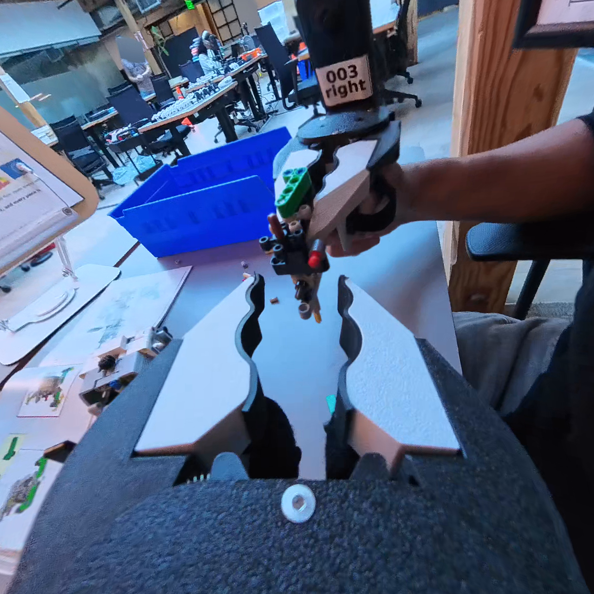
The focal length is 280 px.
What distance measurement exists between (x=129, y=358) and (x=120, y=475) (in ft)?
0.774

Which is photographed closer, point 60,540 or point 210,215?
point 60,540

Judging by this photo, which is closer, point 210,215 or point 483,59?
point 210,215

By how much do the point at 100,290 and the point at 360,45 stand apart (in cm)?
53.5

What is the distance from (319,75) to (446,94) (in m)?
3.682

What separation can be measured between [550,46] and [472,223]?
0.425 meters

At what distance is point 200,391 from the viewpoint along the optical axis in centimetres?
7.5

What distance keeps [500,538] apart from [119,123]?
5.890 m

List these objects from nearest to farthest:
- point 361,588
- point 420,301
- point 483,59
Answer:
point 361,588 < point 420,301 < point 483,59

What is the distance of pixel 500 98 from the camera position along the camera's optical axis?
0.573m

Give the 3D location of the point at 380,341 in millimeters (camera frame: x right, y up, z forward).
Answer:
(28, -15, 92)

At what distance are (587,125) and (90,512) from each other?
18.49 inches

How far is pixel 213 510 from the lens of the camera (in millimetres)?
47

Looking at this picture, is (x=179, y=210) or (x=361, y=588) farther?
(x=179, y=210)

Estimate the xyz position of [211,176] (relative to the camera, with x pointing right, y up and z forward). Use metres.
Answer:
(-0.179, 0.255, 0.610)

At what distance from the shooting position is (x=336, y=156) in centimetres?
19.0

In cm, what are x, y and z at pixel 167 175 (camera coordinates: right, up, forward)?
(-27.3, 25.7, 61.4)

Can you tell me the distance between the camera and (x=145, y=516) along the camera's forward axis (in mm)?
47

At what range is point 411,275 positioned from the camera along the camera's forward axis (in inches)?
12.26

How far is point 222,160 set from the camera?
0.584 metres

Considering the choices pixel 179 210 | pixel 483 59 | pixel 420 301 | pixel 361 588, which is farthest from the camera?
pixel 483 59

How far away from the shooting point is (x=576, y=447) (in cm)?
19.9

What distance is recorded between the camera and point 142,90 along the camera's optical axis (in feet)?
15.304
